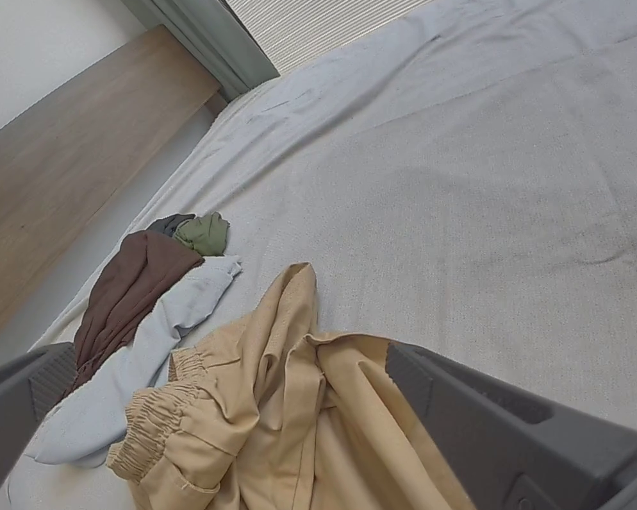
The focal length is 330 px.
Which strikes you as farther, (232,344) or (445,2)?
(445,2)

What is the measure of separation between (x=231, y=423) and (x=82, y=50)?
1305 mm

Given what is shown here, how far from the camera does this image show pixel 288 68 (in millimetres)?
1231

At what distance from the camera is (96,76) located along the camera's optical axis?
835 millimetres

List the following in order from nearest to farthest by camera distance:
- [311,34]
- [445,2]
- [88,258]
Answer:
[445,2]
[88,258]
[311,34]

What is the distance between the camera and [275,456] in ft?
0.758

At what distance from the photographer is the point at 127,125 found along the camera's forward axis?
925 mm

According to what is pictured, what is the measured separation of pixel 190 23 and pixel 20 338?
4.112 feet

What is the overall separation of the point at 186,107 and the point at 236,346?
1103mm

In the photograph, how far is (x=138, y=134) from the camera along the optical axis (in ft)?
3.132

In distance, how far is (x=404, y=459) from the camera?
0.587 feet

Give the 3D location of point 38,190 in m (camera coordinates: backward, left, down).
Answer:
(-0.692, 0.763, -0.148)

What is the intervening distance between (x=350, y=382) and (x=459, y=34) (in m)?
0.675

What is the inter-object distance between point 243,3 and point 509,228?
4.241ft

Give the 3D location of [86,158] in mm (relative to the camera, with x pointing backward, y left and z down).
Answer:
(-808, 695, -273)

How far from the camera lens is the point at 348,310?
1.095 ft

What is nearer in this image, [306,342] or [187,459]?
[187,459]

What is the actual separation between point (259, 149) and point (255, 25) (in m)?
0.766

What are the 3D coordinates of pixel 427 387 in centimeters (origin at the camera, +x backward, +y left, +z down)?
(-8.7, -2.9, 3.4)

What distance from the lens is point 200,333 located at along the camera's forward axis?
0.420 m

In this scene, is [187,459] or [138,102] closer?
[187,459]

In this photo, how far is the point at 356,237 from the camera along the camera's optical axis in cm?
39.3

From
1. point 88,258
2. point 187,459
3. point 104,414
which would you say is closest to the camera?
point 187,459
